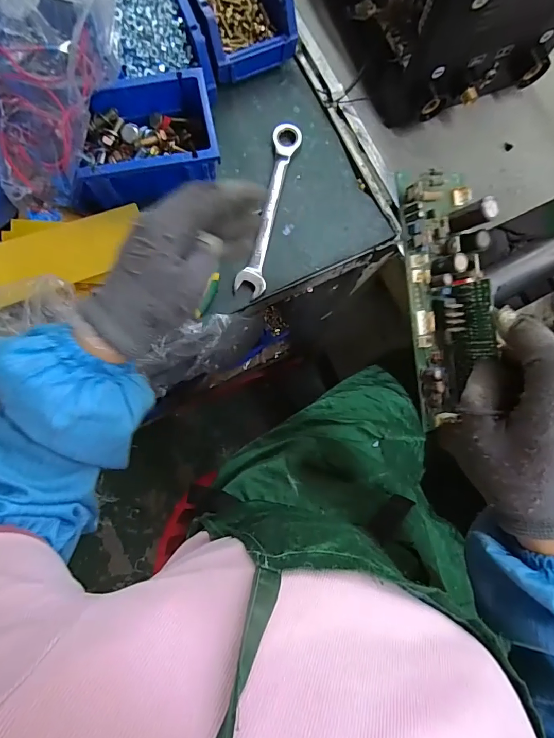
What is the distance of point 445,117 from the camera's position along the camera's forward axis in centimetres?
50.8

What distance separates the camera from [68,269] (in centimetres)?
43.3

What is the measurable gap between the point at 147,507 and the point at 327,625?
1054 mm

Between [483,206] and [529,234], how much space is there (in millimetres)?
539

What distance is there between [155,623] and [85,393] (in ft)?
0.468

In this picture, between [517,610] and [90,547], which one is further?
[90,547]

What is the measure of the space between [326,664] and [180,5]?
578 mm

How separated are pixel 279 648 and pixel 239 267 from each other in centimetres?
35.6

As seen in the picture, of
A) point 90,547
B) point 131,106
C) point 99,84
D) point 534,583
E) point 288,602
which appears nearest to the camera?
point 288,602

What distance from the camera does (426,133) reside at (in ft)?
1.653

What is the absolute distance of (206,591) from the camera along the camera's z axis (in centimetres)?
20.7

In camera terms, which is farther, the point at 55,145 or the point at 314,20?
the point at 314,20

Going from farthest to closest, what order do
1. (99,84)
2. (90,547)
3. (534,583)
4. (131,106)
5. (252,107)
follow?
(90,547) → (252,107) → (131,106) → (99,84) → (534,583)

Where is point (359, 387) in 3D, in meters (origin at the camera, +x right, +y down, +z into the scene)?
(0.118, 0.026, 0.576)

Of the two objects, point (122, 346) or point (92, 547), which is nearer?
point (122, 346)

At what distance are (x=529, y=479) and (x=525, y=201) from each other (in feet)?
1.321

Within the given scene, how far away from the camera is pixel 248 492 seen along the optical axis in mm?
438

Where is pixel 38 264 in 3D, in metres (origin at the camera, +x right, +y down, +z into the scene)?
(-0.242, -0.106, 0.409)

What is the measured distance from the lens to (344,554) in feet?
0.818

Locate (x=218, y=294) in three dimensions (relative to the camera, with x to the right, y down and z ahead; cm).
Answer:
(-6.4, -8.2, 44.2)

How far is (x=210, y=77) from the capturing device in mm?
436

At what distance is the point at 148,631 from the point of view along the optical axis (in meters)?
0.180

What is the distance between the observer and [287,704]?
17.1cm
